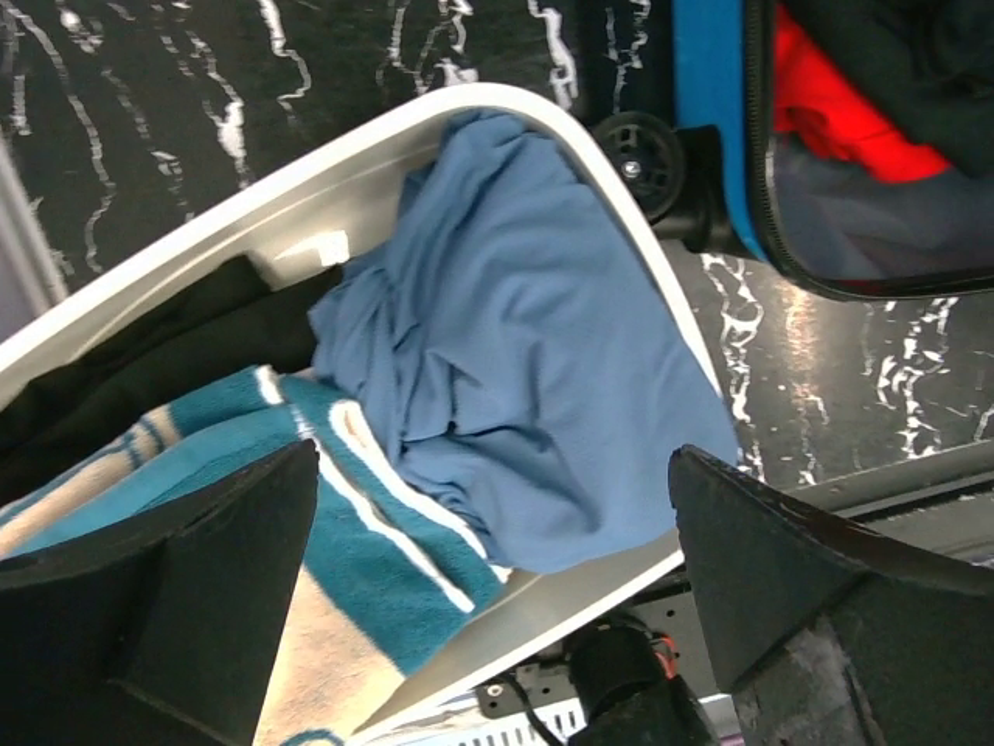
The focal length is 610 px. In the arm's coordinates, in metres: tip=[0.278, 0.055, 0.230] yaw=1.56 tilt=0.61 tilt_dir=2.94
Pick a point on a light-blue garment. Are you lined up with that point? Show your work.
Light-blue garment: at (519, 366)
Where the gripper would land, going straight down: (462, 363)
Gap right in the picture ~ 0.023 m
Gap up in the picture ~ -0.002 m
Picture right, in the arm's axes = (cos(yaw), sin(yaw)) = (cos(1.56), sin(1.56)) = (0.011, 1.000)
Picture up, in the arm's axes = (-sin(yaw), cos(yaw)) = (-1.000, 0.011)
Move = gap right * picture right + gap up * picture up = 0.023 * (0.011, 1.000) + (-0.002) * (-1.000, 0.011) = (0.002, 0.023) m
Target = tip + move = (0.278, 0.055) + (0.002, 0.023) = (0.280, 0.078) m
Distance to move = sqrt(0.002**2 + 0.023**2) = 0.023 m
Lined up (within 0.02 m)? 0.023 >= 0.02, so no
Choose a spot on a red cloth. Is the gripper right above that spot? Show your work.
Red cloth: at (819, 108)
Where the gripper would land, going straight down: (462, 363)
Gap right in the picture ~ 0.176 m
Gap up in the picture ~ 0.109 m
Picture right, in the arm's axes = (cos(yaw), sin(yaw)) = (cos(1.56), sin(1.56)) = (0.011, 1.000)
Picture up, in the arm's axes = (-sin(yaw), cos(yaw)) = (-1.000, 0.011)
Move = gap right * picture right + gap up * picture up = 0.176 * (0.011, 1.000) + 0.109 * (-1.000, 0.011) = (-0.107, 0.177) m
Target = tip + move = (0.278, 0.055) + (-0.107, 0.177) = (0.171, 0.232) m
Distance to move = sqrt((-0.107)**2 + 0.177**2) = 0.207 m
Lined up (within 0.02 m)? 0.207 >= 0.02, so no
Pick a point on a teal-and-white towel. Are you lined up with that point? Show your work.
Teal-and-white towel: at (395, 578)
Where the gripper would land, going straight down: (462, 363)
Gap right in the picture ~ -0.033 m
Gap up in the picture ~ -0.129 m
Picture right, in the arm's axes = (cos(yaw), sin(yaw)) = (cos(1.56), sin(1.56)) = (0.011, 1.000)
Picture up, in the arm's axes = (-sin(yaw), cos(yaw)) = (-1.000, 0.011)
Move = gap right * picture right + gap up * picture up = -0.033 * (0.011, 1.000) + (-0.129) * (-1.000, 0.011) = (0.129, -0.034) m
Target = tip + move = (0.278, 0.055) + (0.129, -0.034) = (0.407, 0.021) m
Distance to move = sqrt(0.129**2 + (-0.034)**2) = 0.133 m
Lined up (within 0.02 m)? 0.133 >= 0.02, so no
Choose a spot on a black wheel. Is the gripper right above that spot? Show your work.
Black wheel: at (640, 143)
Where the gripper would land, going straight down: (462, 363)
Gap right in the picture ~ 0.094 m
Gap up in the picture ~ 0.092 m
Picture right, in the arm's axes = (cos(yaw), sin(yaw)) = (cos(1.56), sin(1.56)) = (0.011, 1.000)
Picture up, in the arm's axes = (-sin(yaw), cos(yaw)) = (-1.000, 0.011)
Move = gap right * picture right + gap up * picture up = 0.094 * (0.011, 1.000) + 0.092 * (-1.000, 0.011) = (-0.091, 0.095) m
Target = tip + move = (0.278, 0.055) + (-0.091, 0.095) = (0.187, 0.150) m
Distance to move = sqrt((-0.091)**2 + 0.095**2) = 0.132 m
Lined up (within 0.02 m)? 0.132 >= 0.02, so no
